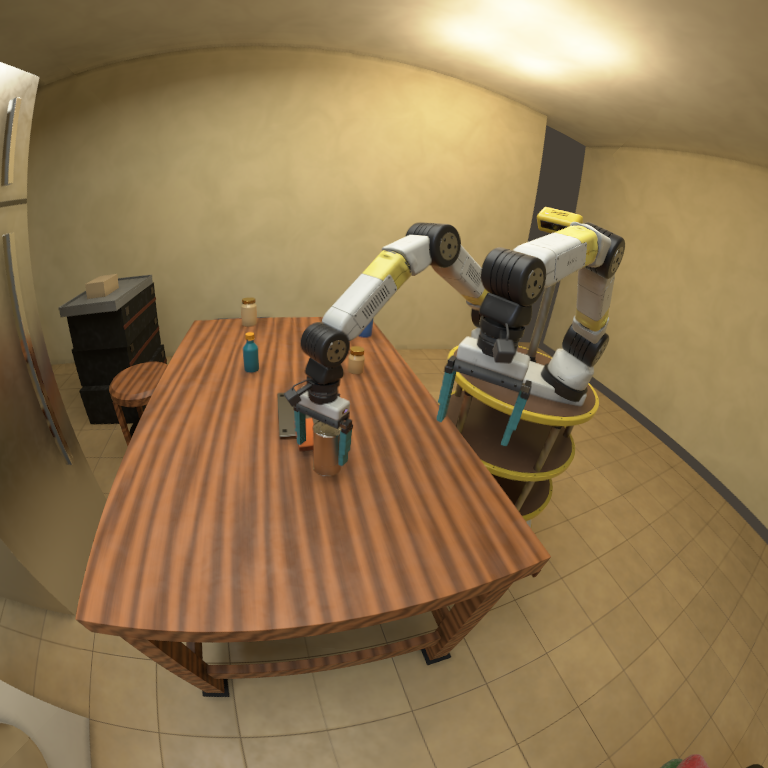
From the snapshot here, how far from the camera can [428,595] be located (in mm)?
521

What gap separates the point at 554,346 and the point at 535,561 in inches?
166.56

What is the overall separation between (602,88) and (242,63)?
114.00 inches

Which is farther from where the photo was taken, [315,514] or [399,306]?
[399,306]

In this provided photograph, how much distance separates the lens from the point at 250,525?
0.60m

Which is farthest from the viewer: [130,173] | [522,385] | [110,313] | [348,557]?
[130,173]

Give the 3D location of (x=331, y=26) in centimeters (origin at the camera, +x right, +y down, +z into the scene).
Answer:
(-37.7, -256.9, 143.4)

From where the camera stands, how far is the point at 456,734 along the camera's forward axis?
0.69m

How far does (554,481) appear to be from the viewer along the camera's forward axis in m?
1.94

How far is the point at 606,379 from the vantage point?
339.2cm

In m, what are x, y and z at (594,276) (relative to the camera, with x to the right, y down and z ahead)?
(0.479, -0.244, 0.641)

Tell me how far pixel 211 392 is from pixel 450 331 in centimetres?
293.7

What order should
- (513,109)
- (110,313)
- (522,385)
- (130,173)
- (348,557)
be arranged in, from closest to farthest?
(522,385) < (348,557) < (110,313) < (130,173) < (513,109)

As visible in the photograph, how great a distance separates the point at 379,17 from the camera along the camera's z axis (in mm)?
1304

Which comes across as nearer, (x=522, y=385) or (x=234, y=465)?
(x=522, y=385)

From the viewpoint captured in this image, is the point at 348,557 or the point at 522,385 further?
the point at 348,557

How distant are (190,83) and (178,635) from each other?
335.7 cm

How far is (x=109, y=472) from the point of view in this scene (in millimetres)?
1478

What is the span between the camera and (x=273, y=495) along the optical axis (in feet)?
2.25

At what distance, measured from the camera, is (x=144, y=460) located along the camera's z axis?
2.263 ft

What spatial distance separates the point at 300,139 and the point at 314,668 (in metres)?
3.24

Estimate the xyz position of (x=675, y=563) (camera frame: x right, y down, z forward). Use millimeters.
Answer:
(1751, 1078, 1291)

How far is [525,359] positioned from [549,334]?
172.53 inches
